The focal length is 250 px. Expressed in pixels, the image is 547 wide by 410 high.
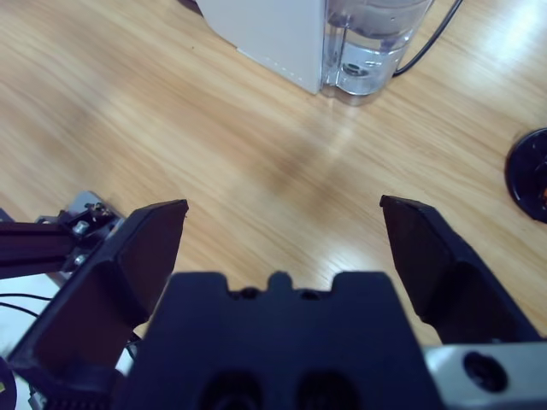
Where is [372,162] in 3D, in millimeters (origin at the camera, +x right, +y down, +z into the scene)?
(110, -64, 305)

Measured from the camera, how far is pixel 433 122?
30.0cm

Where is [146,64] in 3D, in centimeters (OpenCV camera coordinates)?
(-18.7, -21.2, 35.2)

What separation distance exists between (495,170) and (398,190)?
0.361 ft

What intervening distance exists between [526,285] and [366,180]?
210 mm

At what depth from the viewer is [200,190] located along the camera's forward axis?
328 millimetres

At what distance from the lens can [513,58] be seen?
0.960 feet

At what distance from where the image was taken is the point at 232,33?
0.308 meters

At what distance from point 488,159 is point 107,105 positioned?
49.6 cm

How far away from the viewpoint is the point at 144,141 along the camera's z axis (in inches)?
13.51

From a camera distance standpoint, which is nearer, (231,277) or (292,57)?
(292,57)

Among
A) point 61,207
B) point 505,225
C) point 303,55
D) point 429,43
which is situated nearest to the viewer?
point 303,55

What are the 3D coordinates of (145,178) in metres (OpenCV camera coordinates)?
(-0.180, -0.050, 0.339)

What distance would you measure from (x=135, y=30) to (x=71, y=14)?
0.127 m

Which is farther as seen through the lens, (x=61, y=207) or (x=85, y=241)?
(x=61, y=207)

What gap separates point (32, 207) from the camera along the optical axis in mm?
358

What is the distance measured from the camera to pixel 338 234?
0.996 ft

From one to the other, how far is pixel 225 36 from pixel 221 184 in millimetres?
192

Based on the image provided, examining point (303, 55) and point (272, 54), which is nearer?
point (303, 55)

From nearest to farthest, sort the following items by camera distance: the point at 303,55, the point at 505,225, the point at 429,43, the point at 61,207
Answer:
the point at 303,55 < the point at 505,225 < the point at 429,43 < the point at 61,207

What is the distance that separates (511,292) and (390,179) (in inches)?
7.15

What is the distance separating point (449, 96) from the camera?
30.0 cm

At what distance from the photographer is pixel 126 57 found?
1.170ft
